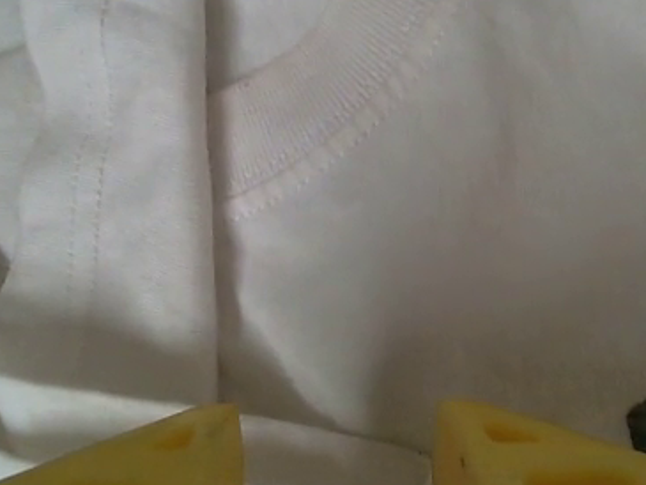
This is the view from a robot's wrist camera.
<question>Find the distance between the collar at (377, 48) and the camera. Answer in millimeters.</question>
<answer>130 mm</answer>
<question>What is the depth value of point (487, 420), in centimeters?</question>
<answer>8.5 cm</answer>
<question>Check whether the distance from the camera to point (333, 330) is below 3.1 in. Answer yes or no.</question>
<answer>no</answer>
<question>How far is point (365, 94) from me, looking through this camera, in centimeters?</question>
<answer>13.0 cm</answer>
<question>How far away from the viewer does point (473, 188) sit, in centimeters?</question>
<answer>12.4 cm</answer>
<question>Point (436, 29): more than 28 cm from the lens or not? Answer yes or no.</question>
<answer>no</answer>
